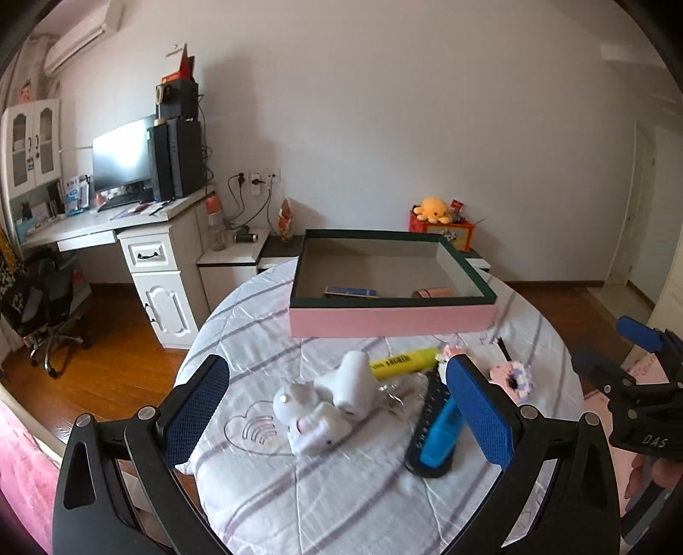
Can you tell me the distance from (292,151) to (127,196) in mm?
999

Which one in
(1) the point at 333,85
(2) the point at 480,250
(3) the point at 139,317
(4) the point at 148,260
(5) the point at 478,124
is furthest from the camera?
(2) the point at 480,250

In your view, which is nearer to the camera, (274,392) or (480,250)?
(274,392)

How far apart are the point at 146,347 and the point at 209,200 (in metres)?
0.88

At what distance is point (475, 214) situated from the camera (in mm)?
1439

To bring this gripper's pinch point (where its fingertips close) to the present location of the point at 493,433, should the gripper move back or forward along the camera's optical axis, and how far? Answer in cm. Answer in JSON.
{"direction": "back", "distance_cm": 6.9}

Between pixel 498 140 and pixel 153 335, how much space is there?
233.8 cm

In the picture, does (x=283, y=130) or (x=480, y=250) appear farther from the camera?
(x=480, y=250)

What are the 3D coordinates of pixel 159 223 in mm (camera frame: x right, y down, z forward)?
(-680, -222, 841)

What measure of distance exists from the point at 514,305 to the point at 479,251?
1372mm

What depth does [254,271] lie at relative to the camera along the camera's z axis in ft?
3.71

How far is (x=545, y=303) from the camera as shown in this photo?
1589mm

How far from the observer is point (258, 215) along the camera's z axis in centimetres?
137.4

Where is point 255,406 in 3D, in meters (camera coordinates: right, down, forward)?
(-0.078, 0.124, 0.230)

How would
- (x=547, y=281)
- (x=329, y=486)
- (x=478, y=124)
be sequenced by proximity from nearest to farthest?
(x=329, y=486)
(x=478, y=124)
(x=547, y=281)

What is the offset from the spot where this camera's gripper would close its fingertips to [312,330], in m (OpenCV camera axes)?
(-0.027, 0.026, 0.190)

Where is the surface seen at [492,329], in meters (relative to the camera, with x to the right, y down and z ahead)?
(0.232, 0.072, 0.334)

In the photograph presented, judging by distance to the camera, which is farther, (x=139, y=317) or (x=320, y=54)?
(x=139, y=317)

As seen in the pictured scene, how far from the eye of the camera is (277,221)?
140.7 centimetres

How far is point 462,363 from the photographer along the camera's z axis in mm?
95

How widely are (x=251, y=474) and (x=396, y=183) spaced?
141.4 cm

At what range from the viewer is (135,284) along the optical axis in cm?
94.8

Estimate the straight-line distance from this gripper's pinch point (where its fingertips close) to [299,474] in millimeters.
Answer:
136

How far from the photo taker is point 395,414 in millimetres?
228

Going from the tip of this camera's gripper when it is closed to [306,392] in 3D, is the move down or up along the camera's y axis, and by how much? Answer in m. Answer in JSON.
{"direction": "down", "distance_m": 0.062}

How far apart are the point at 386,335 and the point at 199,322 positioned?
42.10 inches

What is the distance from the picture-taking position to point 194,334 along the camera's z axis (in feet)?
3.67
